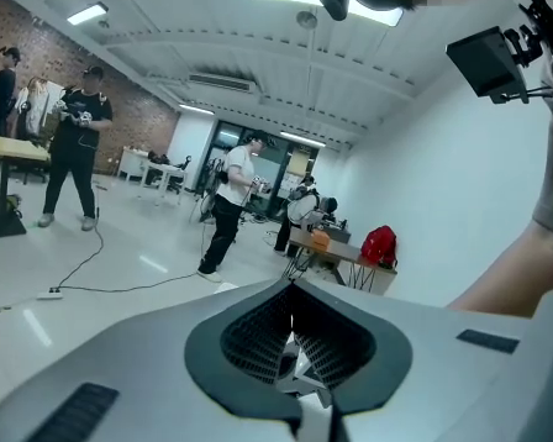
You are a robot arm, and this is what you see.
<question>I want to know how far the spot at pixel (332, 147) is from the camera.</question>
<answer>4.29 meters.</answer>
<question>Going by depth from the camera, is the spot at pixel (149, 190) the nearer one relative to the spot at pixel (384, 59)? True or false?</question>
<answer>false</answer>
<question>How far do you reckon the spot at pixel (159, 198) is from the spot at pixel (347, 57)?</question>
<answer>They're about 4.12 meters apart.</answer>
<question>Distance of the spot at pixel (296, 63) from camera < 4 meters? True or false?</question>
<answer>true</answer>
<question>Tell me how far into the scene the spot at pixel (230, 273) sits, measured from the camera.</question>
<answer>That's 2.16 meters.</answer>
